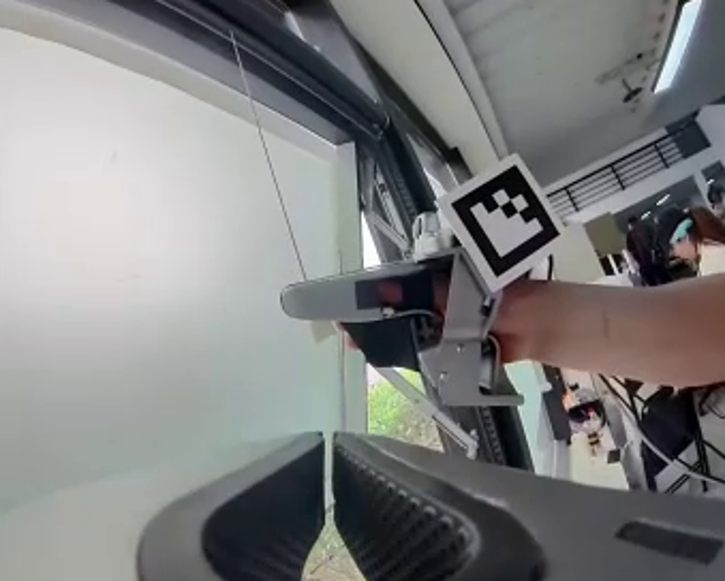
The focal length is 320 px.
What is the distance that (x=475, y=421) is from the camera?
570mm

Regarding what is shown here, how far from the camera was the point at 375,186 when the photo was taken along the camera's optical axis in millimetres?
688

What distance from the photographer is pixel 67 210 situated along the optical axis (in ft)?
0.856

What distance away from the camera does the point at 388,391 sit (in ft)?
2.244

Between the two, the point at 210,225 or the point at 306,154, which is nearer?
the point at 210,225

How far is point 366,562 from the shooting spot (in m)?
0.087

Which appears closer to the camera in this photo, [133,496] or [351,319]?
[351,319]

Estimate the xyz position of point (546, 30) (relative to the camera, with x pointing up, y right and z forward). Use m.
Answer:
(1.703, 1.270, 1.668)

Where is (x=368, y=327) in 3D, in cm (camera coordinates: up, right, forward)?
(-3.0, 0.5, 25.4)

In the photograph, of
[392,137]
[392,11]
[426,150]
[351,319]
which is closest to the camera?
[351,319]

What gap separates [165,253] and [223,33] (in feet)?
0.981

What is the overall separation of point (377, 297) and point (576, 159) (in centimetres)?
503.7

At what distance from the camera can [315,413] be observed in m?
0.616

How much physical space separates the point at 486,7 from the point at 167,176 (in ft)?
6.688

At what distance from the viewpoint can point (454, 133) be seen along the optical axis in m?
2.155

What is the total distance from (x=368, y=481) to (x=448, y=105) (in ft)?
7.163

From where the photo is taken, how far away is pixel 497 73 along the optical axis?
2003mm

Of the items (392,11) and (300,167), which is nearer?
(300,167)

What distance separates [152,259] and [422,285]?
33.5 centimetres

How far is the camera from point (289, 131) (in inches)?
22.59

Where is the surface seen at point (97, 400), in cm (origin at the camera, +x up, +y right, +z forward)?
(-12.8, -29.3, 28.3)

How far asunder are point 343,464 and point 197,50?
515mm

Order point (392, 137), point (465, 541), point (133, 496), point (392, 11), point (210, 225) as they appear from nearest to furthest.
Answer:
point (465, 541)
point (133, 496)
point (210, 225)
point (392, 137)
point (392, 11)
